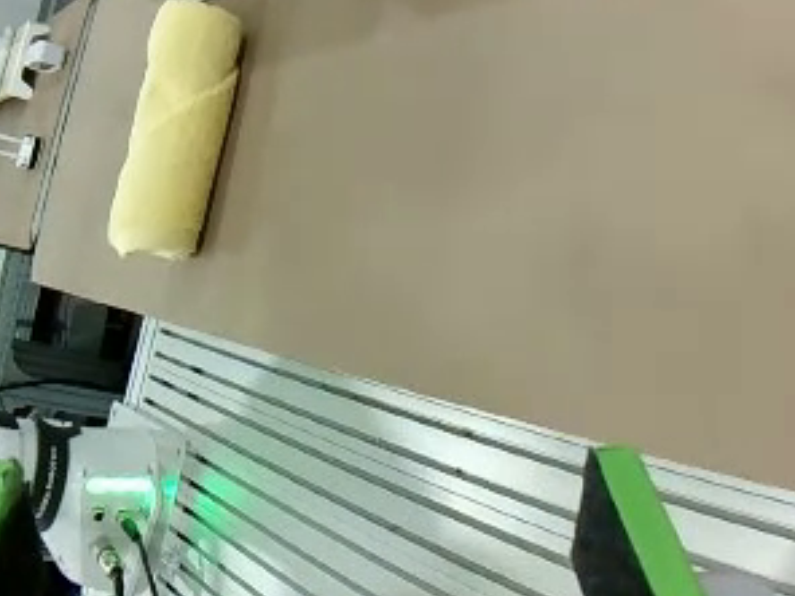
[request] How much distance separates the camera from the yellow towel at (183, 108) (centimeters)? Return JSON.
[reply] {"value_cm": 78.7}
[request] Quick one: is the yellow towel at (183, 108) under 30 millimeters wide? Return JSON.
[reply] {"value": false}
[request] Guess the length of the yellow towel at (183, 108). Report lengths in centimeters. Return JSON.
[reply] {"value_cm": 21.5}
